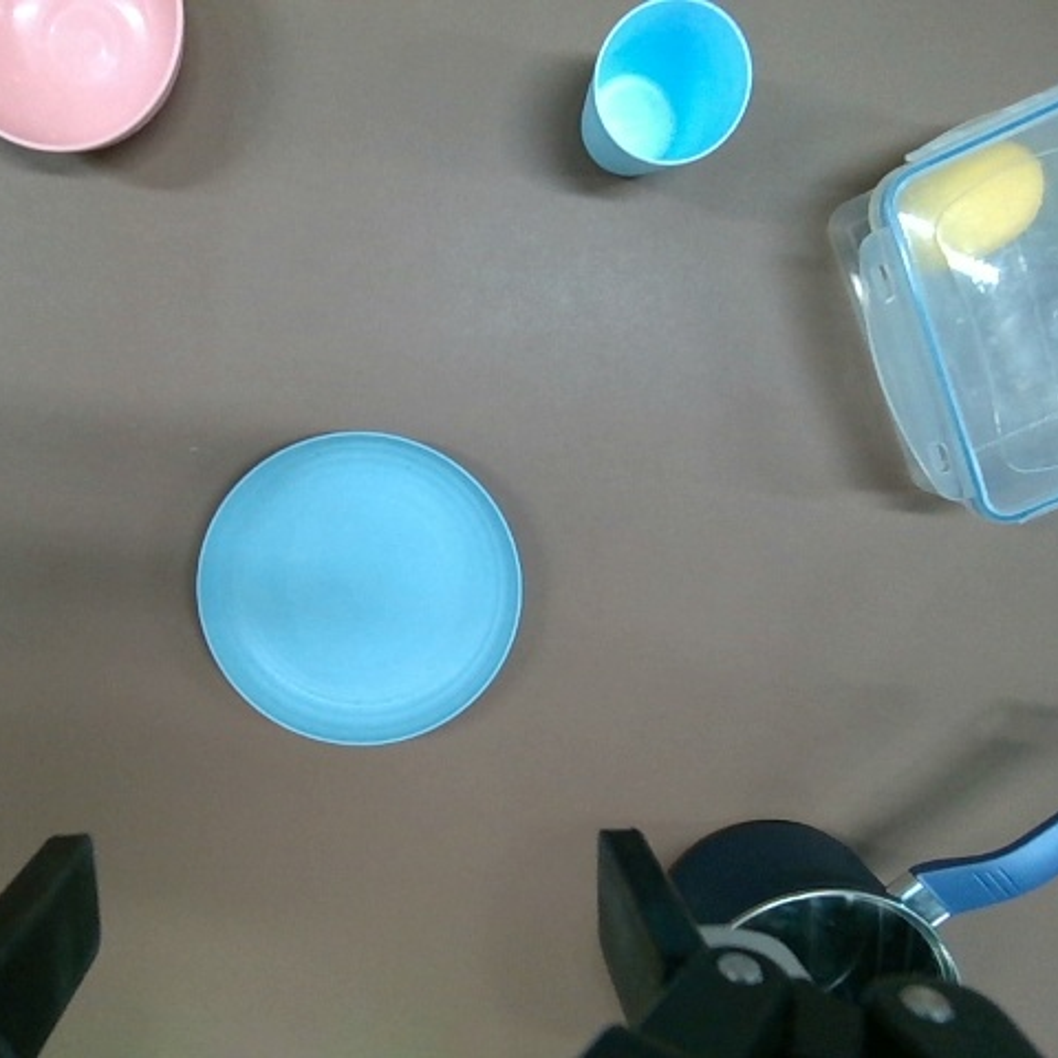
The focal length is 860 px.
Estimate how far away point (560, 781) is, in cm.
57.3
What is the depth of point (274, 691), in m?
0.549
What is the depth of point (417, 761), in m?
0.570
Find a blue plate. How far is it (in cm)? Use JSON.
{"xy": [360, 583], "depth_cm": 54.2}
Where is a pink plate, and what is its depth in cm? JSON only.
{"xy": [56, 76], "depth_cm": 47.8}
